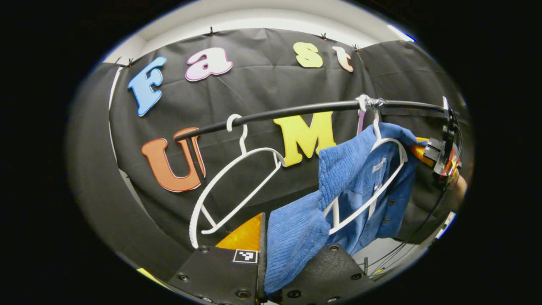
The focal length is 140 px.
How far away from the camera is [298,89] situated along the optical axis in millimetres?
571

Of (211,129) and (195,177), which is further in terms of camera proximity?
(195,177)

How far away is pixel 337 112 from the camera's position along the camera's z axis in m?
0.64

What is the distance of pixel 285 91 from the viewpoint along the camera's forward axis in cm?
55.5

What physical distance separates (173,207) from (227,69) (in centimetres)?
75.1

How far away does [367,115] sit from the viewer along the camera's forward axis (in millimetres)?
672

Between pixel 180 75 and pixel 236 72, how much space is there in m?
0.25

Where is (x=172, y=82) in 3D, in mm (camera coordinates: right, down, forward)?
(-412, -351, 381)

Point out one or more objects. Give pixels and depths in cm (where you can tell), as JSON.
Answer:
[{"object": "blue ribbed shirt", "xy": [364, 178]}, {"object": "black rail", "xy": [296, 111], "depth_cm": 20.7}, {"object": "empty white hanger", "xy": [237, 186]}]

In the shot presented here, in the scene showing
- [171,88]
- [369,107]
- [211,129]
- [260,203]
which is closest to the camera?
[369,107]

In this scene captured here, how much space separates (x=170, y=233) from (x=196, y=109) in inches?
30.11

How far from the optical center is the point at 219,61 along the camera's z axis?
0.42 metres

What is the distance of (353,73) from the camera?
0.63 m

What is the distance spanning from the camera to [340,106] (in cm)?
18.4

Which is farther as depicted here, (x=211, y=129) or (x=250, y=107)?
(x=250, y=107)

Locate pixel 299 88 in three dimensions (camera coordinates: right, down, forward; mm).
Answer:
(144, -367, 572)

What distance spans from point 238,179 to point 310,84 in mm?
637

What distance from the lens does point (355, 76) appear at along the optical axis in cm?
63.7
